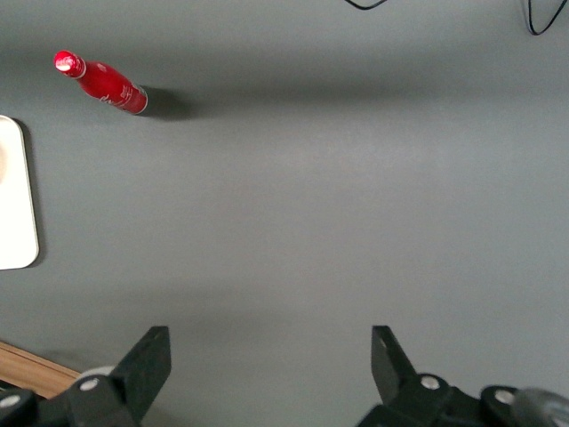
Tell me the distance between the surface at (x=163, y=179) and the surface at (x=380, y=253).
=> 393 millimeters
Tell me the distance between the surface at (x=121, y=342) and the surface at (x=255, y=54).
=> 547 millimeters
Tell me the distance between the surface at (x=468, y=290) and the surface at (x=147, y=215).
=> 578 millimeters
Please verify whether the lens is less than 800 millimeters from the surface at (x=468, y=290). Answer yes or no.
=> yes
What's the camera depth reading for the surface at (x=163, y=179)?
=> 592 millimeters
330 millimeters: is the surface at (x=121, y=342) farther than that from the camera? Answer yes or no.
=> yes
